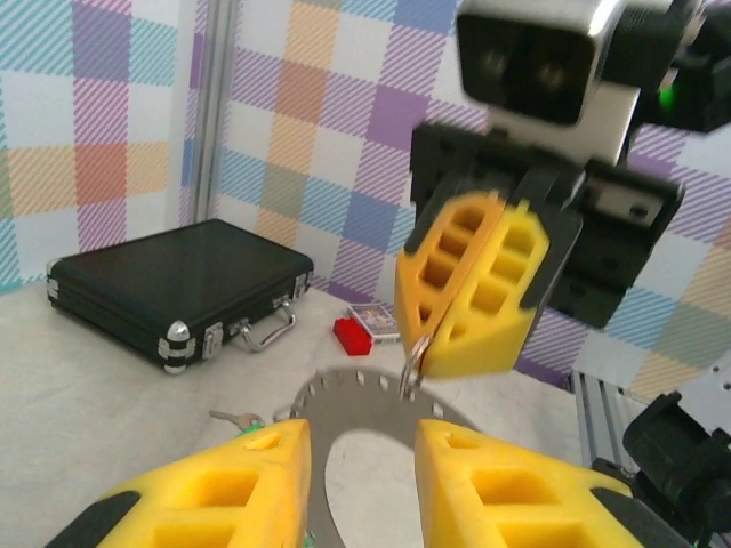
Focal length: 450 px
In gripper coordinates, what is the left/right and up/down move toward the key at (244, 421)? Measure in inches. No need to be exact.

left 5 inches, then down 10 inches

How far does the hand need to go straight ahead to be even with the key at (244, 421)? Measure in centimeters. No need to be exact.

27 centimeters

